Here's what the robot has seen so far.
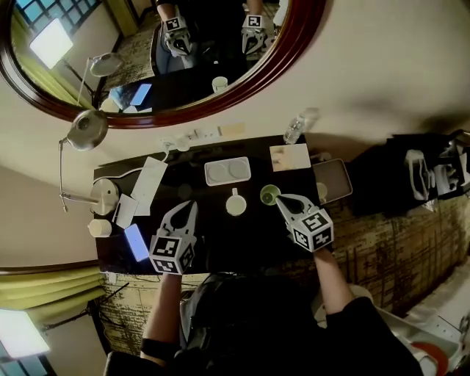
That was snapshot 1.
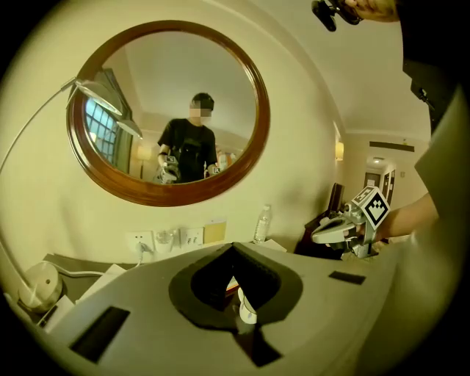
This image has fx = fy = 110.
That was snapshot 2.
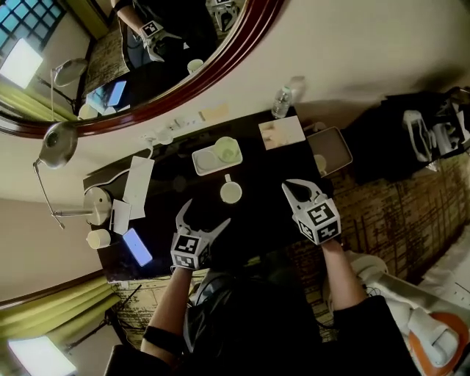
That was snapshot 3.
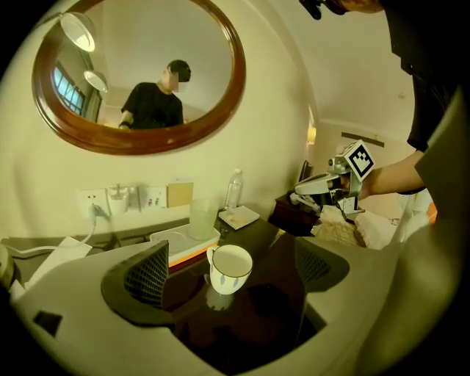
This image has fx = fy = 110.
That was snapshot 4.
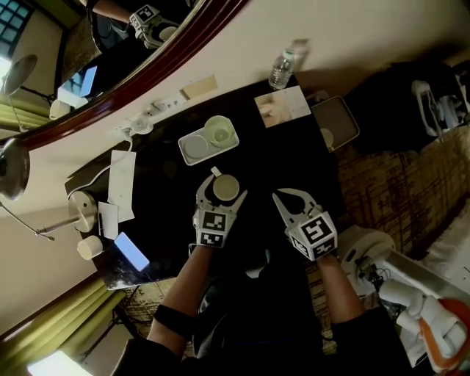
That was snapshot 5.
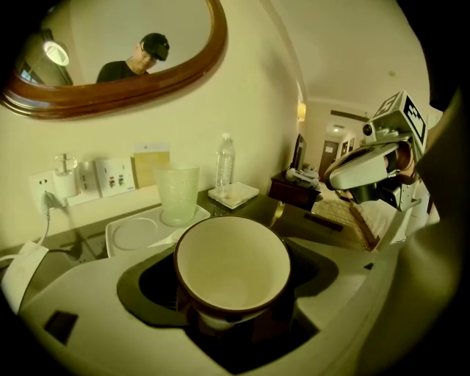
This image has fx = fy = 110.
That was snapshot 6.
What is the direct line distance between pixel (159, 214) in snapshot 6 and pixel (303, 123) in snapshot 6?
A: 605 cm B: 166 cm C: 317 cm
C: 317 cm
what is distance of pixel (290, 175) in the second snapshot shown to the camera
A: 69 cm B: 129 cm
A: 69 cm
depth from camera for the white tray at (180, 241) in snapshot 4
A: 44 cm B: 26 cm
B: 26 cm
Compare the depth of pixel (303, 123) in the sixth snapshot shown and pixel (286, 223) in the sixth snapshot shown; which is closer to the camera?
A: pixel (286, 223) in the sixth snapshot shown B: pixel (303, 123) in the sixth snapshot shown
A: pixel (286, 223) in the sixth snapshot shown
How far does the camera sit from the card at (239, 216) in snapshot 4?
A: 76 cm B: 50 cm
B: 50 cm
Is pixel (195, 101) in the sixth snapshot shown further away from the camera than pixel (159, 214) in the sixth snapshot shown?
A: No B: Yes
B: Yes
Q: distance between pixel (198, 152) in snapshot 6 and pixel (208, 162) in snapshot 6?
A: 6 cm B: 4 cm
A: 6 cm
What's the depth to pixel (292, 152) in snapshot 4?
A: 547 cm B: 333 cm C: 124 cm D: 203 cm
C: 124 cm
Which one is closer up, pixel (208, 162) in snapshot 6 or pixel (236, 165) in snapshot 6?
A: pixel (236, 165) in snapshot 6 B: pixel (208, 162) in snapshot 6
B: pixel (208, 162) in snapshot 6
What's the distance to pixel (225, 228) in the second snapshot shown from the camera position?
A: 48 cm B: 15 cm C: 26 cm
A: 48 cm
